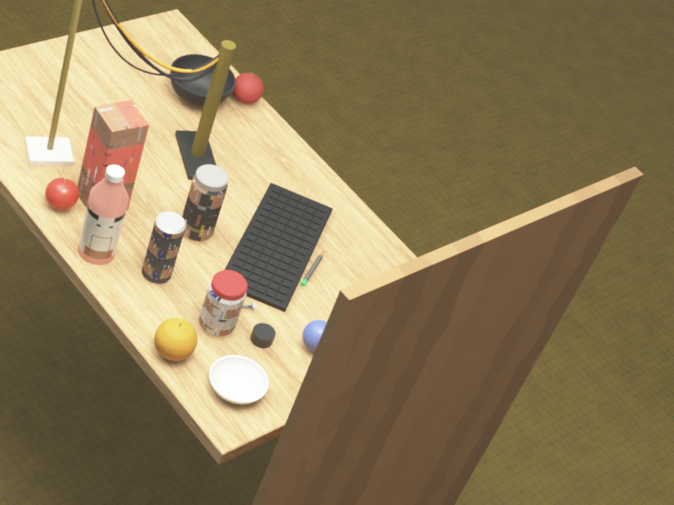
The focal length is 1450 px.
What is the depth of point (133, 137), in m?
2.508
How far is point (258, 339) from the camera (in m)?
2.484
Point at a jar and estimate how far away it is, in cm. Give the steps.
Position in the image: (204, 202)
Edge pixels: (192, 239), (215, 165)
Apparent span = sqrt((215 - 192)**2 + (239 - 165)**2) = 77 px
Real span ~ 14.5 cm
Distance = focal length * real span / apparent span = 1450 * 14.5 / 77 = 273.1 cm
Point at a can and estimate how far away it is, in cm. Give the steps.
Position in the image: (163, 247)
Edge pixels: (148, 243), (177, 252)
Apparent span = sqrt((177 - 148)**2 + (252 - 243)**2) = 30 px
Real span ~ 5.1 cm
Distance = focal length * real span / apparent span = 1450 * 5.1 / 30 = 246.5 cm
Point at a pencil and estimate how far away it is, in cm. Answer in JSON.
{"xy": [312, 269], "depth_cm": 265.7}
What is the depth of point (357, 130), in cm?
444.7
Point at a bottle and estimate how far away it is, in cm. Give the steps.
Position in the image: (104, 218)
Edge pixels: (85, 210), (124, 219)
Apparent span = sqrt((124 - 85)**2 + (219 - 210)**2) = 40 px
Real span ~ 6.6 cm
Distance = focal length * real span / apparent span = 1450 * 6.6 / 40 = 239.2 cm
